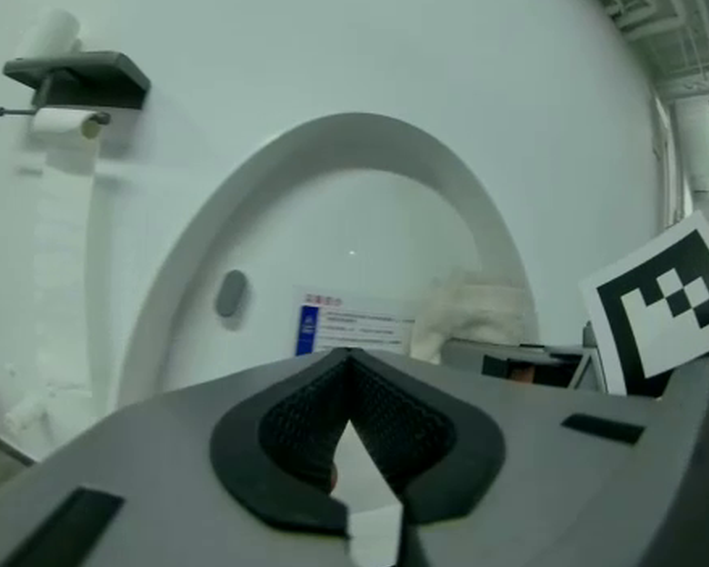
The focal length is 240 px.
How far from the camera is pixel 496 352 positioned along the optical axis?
0.460 ft

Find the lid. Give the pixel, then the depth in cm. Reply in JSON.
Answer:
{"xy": [360, 196], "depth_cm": 23.0}

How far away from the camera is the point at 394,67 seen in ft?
1.037

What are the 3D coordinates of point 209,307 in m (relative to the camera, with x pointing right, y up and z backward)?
(-0.117, -0.023, -0.182)

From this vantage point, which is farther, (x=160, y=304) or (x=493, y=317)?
(x=493, y=317)

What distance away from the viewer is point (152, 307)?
0.133 meters

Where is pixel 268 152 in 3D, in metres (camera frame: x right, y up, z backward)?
(-0.066, 0.099, -0.162)

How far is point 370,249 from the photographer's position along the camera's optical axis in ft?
0.774

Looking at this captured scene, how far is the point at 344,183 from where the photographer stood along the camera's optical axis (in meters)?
0.223

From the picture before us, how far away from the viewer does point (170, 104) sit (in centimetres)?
24.4

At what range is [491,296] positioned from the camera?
176 millimetres

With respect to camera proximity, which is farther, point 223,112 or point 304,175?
point 223,112

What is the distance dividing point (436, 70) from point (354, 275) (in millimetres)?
430

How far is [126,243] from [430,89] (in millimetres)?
576

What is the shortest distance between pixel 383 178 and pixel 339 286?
122 mm

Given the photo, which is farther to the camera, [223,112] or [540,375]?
[223,112]

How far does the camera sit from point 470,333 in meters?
0.186

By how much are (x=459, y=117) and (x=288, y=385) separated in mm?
502
